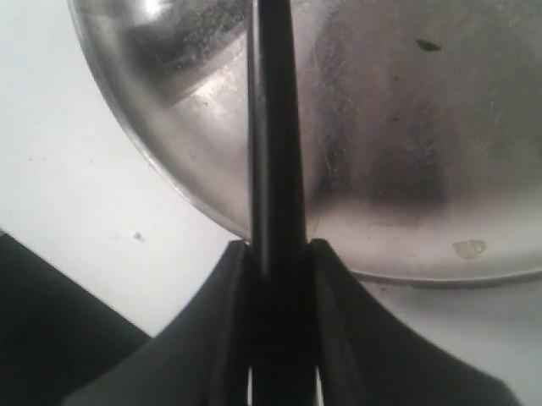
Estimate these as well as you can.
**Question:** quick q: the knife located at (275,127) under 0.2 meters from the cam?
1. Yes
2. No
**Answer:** 1.

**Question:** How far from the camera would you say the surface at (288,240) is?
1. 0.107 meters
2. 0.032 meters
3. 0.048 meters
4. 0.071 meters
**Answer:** 1.

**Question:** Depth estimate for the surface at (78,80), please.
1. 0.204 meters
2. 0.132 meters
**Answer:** 1.

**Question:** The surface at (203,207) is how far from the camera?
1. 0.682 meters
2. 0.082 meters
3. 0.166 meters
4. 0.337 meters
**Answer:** 3.

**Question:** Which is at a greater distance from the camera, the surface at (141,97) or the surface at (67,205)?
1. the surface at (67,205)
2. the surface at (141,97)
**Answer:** 1.

